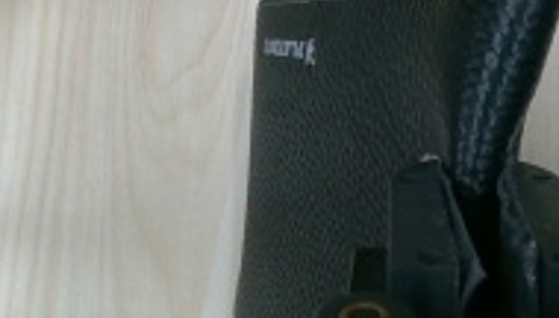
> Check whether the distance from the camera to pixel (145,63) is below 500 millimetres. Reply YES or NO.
YES
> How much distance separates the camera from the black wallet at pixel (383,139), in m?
Estimated at 0.123 metres.
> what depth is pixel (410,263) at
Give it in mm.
Its depth is about 78 millimetres.
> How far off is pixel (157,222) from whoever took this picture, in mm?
Somewhere near 229 millimetres.
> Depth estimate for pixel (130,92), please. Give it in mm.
Its depth is about 238 millimetres.
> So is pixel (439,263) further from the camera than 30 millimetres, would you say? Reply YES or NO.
YES
